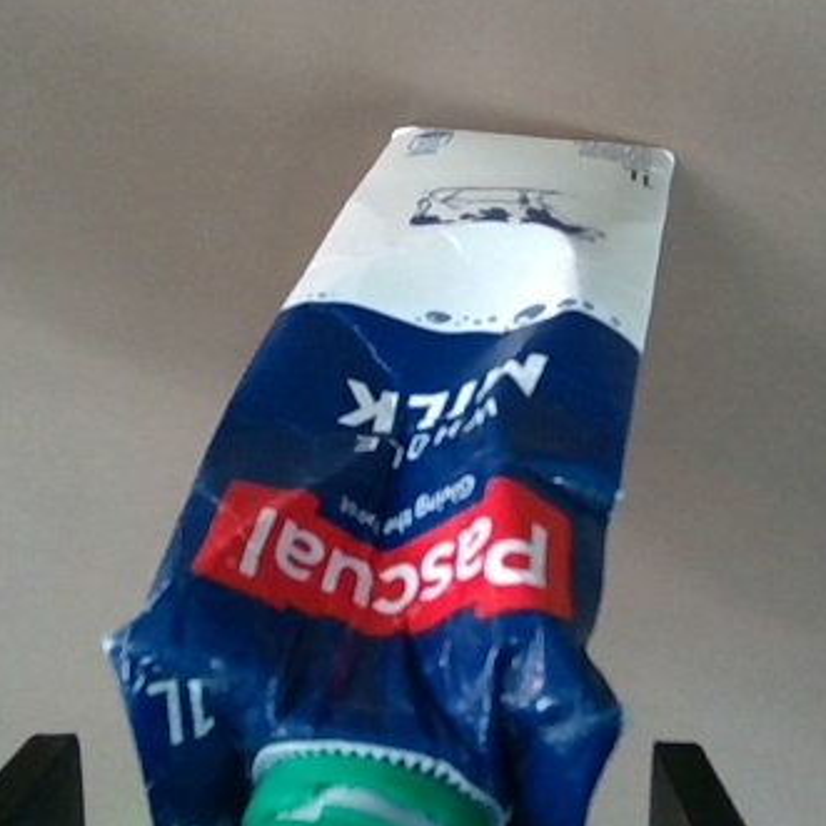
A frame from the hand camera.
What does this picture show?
A dented blue and white Pascual whole milk carton with a green cap lies on a plain greyish-beige surface, with two dark gripper fingertips at the bottom corners.
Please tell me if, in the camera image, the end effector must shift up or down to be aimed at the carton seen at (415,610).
Up.
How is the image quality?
The image is somewhat soft and grainy, but the larger lettering is still readable.
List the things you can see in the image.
A milk carton with a green cap, a plain surface, and two dark gripper fingers.
